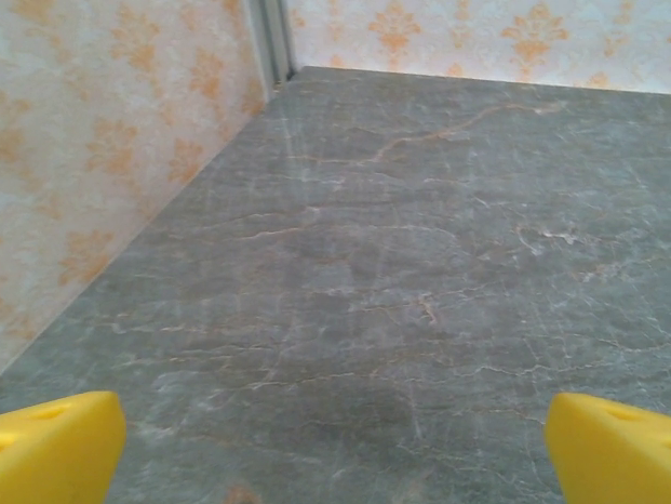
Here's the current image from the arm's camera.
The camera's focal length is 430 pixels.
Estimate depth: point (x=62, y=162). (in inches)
It's roughly 12.4 inches from the lens.
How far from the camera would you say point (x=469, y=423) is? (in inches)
Around 8.0 inches.
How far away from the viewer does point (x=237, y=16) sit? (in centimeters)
I'd estimate 46.7 centimeters.
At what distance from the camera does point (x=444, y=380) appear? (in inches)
About 8.6 inches from the camera.
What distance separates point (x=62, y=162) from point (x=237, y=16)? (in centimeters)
approx 26.4 centimeters
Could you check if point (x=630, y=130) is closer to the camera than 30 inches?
yes
